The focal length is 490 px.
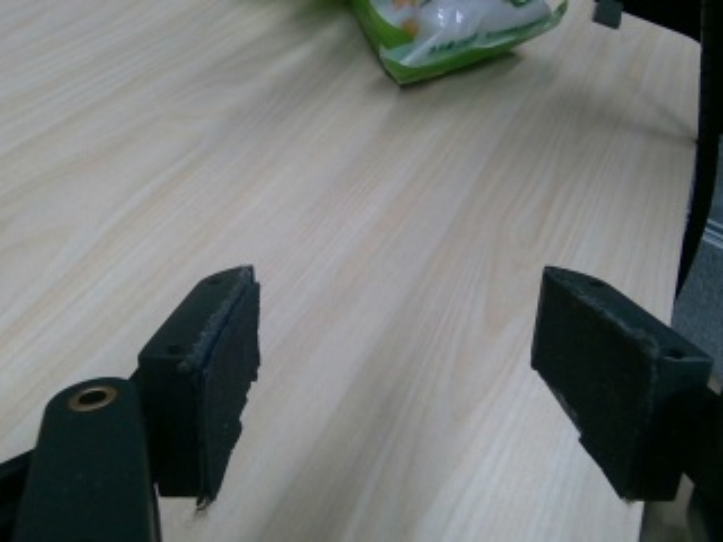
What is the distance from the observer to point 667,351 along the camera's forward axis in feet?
0.233

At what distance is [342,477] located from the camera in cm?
15.7

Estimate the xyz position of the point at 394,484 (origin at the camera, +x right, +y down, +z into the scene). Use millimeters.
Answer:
(11, 69, 159)

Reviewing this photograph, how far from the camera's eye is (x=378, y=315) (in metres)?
0.196

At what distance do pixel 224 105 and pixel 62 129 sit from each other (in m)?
0.078

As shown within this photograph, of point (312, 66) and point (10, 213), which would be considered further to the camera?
point (312, 66)

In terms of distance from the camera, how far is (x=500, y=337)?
7.79 inches

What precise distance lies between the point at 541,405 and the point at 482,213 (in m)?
0.096

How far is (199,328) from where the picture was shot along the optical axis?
0.076m

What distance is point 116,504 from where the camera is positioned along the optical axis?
5.0 centimetres

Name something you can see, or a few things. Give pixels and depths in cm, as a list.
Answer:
- pouch [453, 32]: 26.5 cm

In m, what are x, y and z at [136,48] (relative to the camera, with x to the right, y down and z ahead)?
(-0.127, -0.126, 0.274)

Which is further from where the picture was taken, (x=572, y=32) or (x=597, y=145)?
(x=572, y=32)

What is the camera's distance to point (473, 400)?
18.0cm

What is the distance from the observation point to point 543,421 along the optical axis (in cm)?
17.9

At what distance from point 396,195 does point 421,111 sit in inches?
2.81

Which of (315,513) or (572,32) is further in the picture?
(572,32)

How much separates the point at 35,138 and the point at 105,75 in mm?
56
